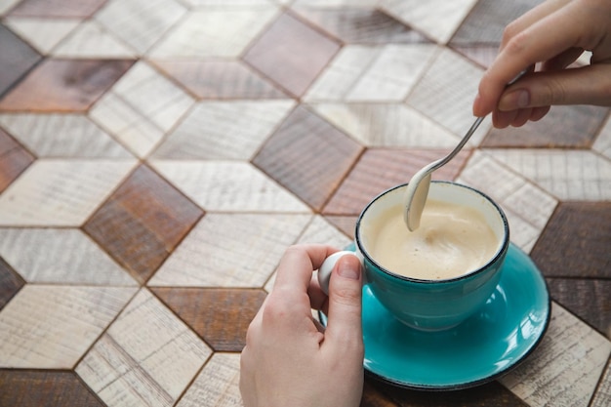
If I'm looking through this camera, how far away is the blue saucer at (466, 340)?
about 68.3 cm
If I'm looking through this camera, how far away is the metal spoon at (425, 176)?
about 65.8 cm
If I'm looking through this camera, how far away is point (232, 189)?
about 84.8 cm
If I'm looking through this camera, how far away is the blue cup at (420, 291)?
about 63.7 cm
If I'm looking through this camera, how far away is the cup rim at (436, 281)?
about 62.9 cm
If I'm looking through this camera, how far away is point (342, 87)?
about 92.5 cm
